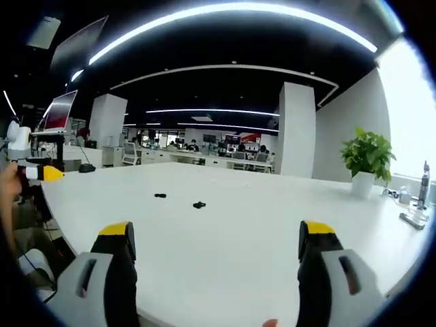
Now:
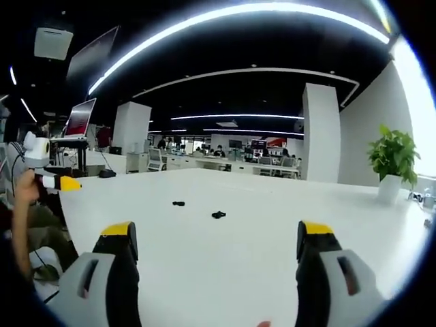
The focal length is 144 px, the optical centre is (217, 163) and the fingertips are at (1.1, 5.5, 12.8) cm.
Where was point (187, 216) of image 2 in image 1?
[170, 209]
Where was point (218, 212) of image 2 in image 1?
[198, 202]
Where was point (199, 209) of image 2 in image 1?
[181, 201]
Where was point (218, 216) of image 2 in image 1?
[199, 206]
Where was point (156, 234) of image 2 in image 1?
[145, 225]
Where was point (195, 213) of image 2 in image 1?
[178, 206]
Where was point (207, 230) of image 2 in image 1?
[192, 223]
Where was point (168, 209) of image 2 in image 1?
[151, 201]
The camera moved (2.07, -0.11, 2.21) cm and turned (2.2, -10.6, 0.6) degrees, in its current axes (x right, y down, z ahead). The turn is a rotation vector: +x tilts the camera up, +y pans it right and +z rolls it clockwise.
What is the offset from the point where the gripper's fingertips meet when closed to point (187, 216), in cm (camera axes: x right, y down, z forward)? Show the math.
In image 1: (170, 209)
Lens distortion: too large to triangulate
Depth by eye ~ 30.7 cm
Right of the camera ~ -7.0 cm
Down from the camera ~ 12.3 cm
Offset = (right, down, depth) - fingertips = (-7.0, 12.3, 30.7) - (1.1, 5.5, 12.8) = (-8.1, 6.8, 17.9) cm
Between the fingers? no
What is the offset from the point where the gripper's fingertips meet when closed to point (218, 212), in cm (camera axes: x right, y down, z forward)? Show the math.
In image 1: (198, 202)
Lens distortion: small
With the camera's turn undone = (198, 202) rotated by (-2.2, 10.6, -0.6) degrees = (225, 208)
Disparity in x = 225 - 218 = 7 px, too small to triangulate
Depth by eye ~ 34.8 cm
Right of the camera ~ 0.2 cm
Down from the camera ~ 12.3 cm
Offset = (right, down, depth) - fingertips = (0.2, 12.3, 34.8) - (1.1, 5.5, 12.8) = (-0.9, 6.8, 22.0) cm
Between the fingers? no
